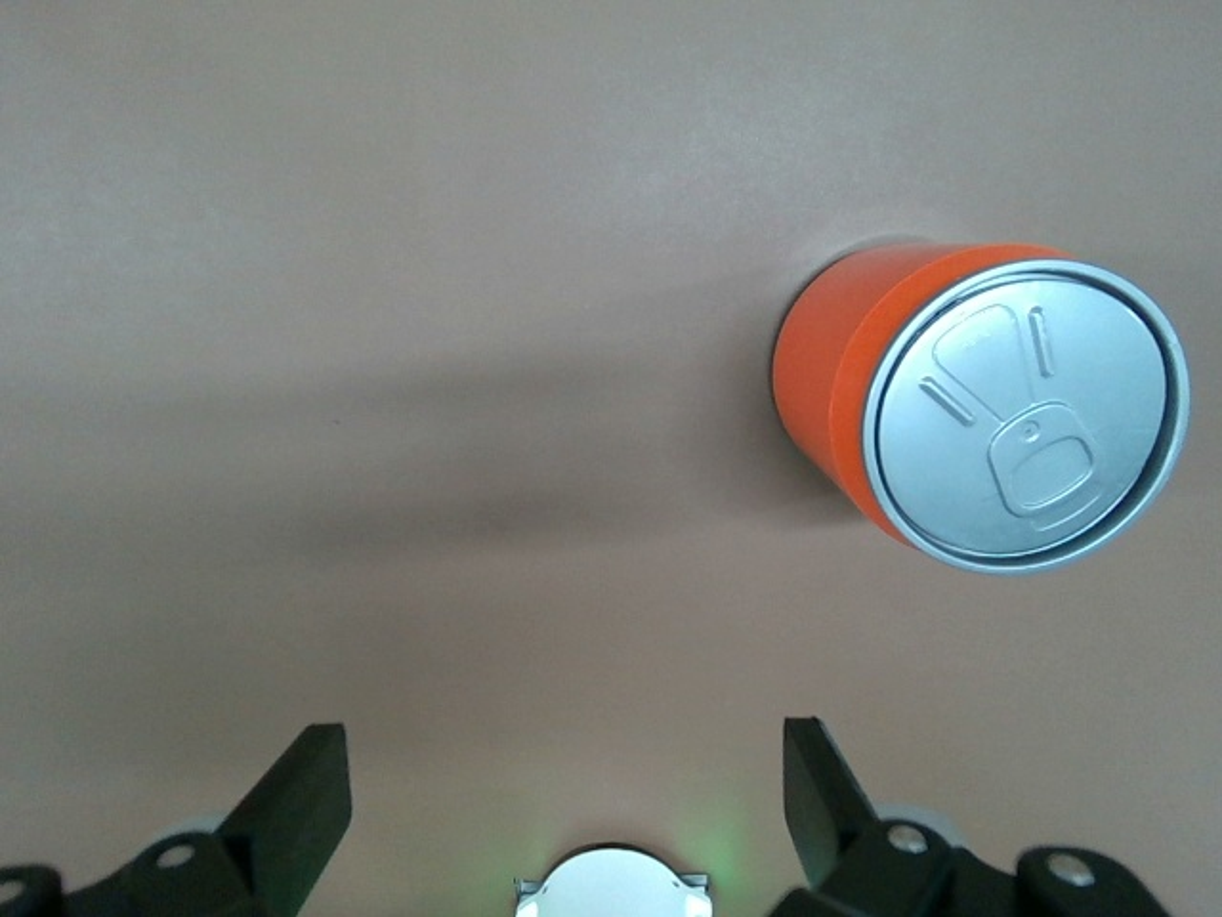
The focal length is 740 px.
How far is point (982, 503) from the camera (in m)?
0.39
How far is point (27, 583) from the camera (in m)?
0.63
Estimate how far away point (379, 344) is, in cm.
57.1
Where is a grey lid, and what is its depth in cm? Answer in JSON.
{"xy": [1028, 400], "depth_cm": 37.1}
